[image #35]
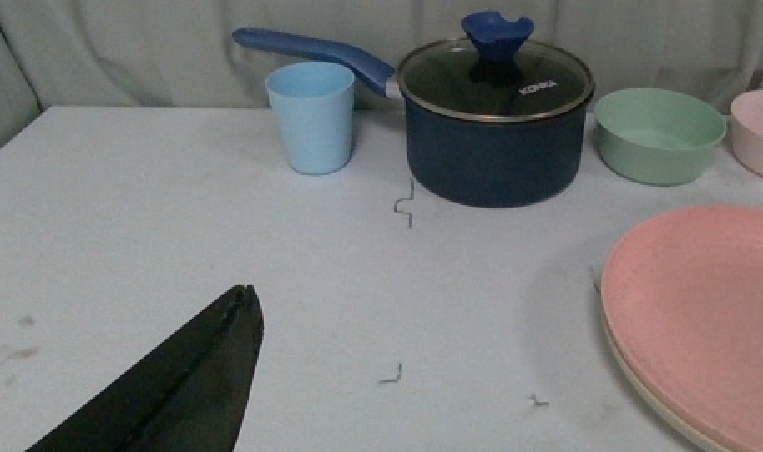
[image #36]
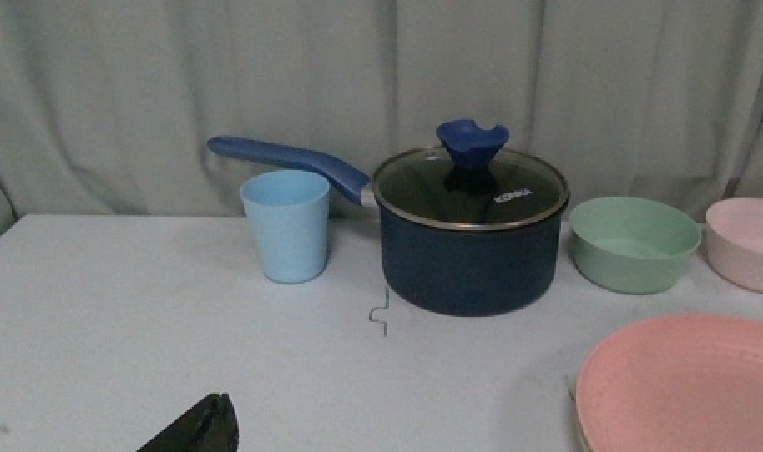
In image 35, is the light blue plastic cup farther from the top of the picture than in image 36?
no
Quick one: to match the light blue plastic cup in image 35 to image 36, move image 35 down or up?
down
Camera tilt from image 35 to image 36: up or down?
up
